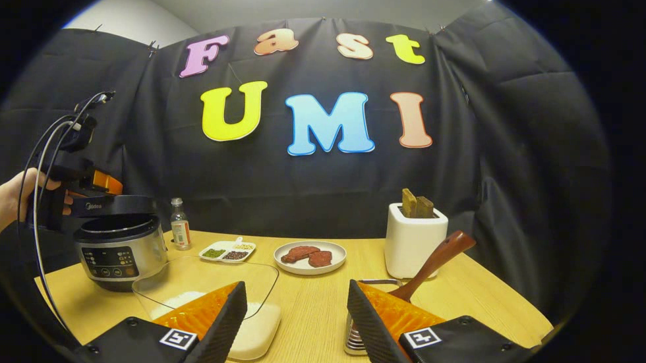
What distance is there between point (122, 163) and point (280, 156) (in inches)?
33.77

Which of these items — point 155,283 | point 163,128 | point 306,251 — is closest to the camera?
point 155,283

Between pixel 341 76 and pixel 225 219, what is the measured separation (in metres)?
0.874

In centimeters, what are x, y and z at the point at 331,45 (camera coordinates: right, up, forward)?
(7.1, 77.9, 85.6)

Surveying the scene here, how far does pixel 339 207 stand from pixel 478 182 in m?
0.654

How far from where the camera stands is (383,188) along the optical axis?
821 millimetres

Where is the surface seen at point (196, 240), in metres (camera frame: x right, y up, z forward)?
(-0.481, -0.250, 0.668)

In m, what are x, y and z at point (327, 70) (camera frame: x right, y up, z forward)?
(0.036, 0.580, 0.842)

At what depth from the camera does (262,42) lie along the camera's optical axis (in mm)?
834

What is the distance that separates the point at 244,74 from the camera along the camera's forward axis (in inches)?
32.18

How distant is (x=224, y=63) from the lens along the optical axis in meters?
0.813

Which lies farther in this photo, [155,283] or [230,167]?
[230,167]

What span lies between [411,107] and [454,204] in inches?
20.54

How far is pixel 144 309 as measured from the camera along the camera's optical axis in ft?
0.690

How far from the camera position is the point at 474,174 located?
2.528ft

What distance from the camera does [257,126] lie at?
31.98 inches

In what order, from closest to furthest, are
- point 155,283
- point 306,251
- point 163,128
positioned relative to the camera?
1. point 155,283
2. point 306,251
3. point 163,128

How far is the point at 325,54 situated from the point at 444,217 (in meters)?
0.932

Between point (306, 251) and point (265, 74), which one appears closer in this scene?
point (306, 251)

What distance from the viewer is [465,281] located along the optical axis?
35.1 centimetres

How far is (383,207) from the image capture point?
2.681 feet

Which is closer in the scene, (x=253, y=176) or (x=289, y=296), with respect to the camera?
(x=289, y=296)

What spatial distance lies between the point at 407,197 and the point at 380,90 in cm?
64.1
